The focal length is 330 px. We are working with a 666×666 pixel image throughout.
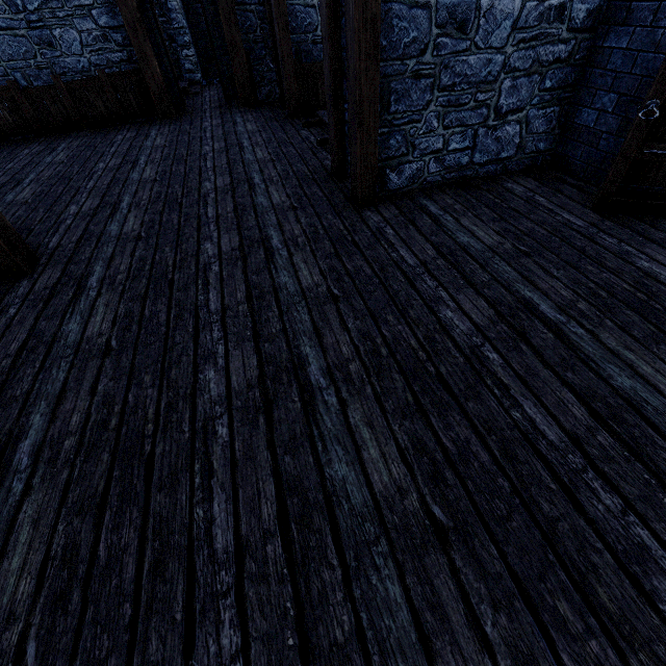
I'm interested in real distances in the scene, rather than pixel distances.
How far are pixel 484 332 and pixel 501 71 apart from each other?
335cm

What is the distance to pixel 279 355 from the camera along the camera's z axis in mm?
2645

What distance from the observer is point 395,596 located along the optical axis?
5.07ft

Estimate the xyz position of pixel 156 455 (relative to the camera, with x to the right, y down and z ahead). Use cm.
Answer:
(-113, 78, 212)

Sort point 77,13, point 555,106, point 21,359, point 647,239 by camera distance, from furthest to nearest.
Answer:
point 77,13
point 555,106
point 647,239
point 21,359

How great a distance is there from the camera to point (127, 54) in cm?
790

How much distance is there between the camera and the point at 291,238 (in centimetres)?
391

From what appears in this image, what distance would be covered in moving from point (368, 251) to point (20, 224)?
507 cm

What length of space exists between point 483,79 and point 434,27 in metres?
0.86

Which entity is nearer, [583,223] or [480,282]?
[480,282]

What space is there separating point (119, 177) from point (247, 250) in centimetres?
386

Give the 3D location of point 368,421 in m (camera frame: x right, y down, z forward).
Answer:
(0.23, 0.58, 2.18)

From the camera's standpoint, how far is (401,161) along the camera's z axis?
428cm

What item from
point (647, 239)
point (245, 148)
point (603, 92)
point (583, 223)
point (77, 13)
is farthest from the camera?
point (77, 13)

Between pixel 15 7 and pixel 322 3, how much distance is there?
26.0 feet

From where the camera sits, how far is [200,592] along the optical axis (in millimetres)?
1610

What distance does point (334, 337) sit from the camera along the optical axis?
273 cm

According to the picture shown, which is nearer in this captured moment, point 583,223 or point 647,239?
point 647,239

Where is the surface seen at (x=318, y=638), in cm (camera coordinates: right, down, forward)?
(-6, 134, 146)

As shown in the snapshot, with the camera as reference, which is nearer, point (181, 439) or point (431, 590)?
point (431, 590)

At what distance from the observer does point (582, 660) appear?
1.36 meters

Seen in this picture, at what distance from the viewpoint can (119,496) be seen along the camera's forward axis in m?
1.96

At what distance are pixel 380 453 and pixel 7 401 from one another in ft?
9.20
